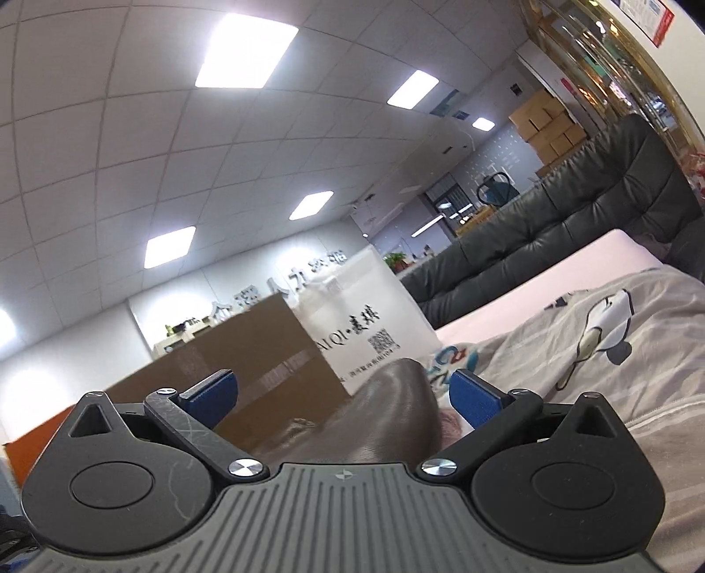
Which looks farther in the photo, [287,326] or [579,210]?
[579,210]

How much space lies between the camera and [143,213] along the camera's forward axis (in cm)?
257.6

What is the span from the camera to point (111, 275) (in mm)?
3009

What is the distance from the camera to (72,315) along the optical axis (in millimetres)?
2940

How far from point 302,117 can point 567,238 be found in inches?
98.79

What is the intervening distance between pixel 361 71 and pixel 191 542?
3213 mm

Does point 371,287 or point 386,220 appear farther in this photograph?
point 386,220

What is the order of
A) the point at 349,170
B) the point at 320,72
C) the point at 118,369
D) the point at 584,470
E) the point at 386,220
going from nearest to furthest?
1. the point at 584,470
2. the point at 320,72
3. the point at 118,369
4. the point at 349,170
5. the point at 386,220

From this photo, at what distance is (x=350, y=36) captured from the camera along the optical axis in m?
1.997

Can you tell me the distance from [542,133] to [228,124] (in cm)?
305.8

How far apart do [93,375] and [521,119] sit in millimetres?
5639

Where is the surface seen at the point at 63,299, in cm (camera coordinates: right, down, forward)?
(-300.0, 7.7, 259.1)

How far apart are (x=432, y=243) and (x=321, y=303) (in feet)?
15.668

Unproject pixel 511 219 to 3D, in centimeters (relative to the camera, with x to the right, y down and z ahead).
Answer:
(81.5, -35.2, 141.4)

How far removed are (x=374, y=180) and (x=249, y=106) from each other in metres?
3.280

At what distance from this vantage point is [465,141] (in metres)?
4.932

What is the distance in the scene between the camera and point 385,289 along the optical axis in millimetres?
701

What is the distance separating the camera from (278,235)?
5177 millimetres

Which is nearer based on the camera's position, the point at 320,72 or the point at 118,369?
the point at 320,72

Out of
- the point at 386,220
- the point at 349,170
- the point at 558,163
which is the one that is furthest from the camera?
the point at 386,220

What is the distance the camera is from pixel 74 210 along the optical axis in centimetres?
187.4

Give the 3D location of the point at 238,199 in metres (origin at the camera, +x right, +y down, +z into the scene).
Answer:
(-1.170, -1.057, 3.486)

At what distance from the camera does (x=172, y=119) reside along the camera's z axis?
186.7 cm
